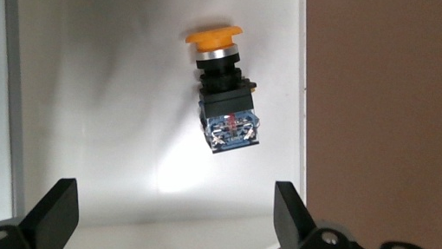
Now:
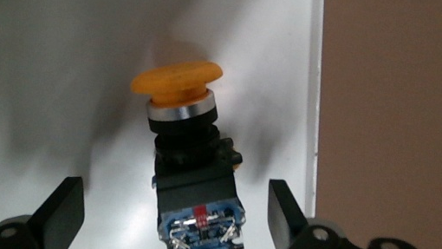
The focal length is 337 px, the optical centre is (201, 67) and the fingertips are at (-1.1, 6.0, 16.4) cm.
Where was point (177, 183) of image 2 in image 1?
[216, 99]
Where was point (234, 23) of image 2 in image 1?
[248, 3]
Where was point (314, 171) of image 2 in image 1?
[304, 101]
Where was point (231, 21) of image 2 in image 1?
[246, 1]
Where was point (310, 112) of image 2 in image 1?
[300, 61]
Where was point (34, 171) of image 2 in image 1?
[115, 90]
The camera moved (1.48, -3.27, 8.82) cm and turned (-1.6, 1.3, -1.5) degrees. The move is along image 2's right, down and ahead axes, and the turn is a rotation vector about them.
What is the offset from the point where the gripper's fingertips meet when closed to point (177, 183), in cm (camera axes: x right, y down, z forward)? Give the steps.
In image 1: (216, 99)
Lens distortion: small
Without the rotation = (216, 99) rotated by (1.6, -1.3, 1.5) degrees = (208, 90)
Shift in y = 90 - 183 = -93 px
Pixels from centre = 90 - 67 = 23 px
Depth = (focal length * move down - pixels from centre * move ahead) / shift = (337 * (-3.27) - 23 * 8.82) / (-93) = (-1101.99 - 202.86) / (-93) = -1304.85 / (-93) = 14.0 cm
Right of the camera = (x - centre x) * depth / focal length = (177 - 201) * 14.0 / 337 = -1.0 cm
Down from the camera = (y - centre y) * depth / focal length = (183 - 67) * 14.0 / 337 = 4.8 cm
From the fingertips = (right, down, depth) - fingertips = (-1.0, 4.8, 14.0) - (-1.1, 6.0, 16.4) = (0.1, -1.2, -2.4) cm
Would the fingertips close on that exact spot? maybe
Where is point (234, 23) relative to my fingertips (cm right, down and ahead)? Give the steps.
In image 1: (248, 3)
Lens distortion: small
Without the rotation = (248, 3) rotated by (1.6, -1.3, 1.5) degrees = (242, -5)
Shift in y = -5 - 23 = -28 px
Pixels from centre = -5 - 67 = -72 px
Depth = (focal length * move down - pixels from centre * move ahead) / shift = (337 * (-3.27) - (-72) * 8.82) / (-28) = (-1101.99 - (-635.04)) / (-28) = -466.95 / (-28) = 16.7 cm
Right of the camera = (x - centre x) * depth / focal length = (234 - 201) * 16.7 / 337 = 1.6 cm
Down from the camera = (y - centre y) * depth / focal length = (23 - 67) * 16.7 / 337 = -2.2 cm
From the fingertips = (right, down, depth) - fingertips = (1.6, -2.2, 16.7) - (-1.1, 6.0, 16.4) = (2.7, -8.2, 0.3) cm
Would the fingertips close on that exact spot? no
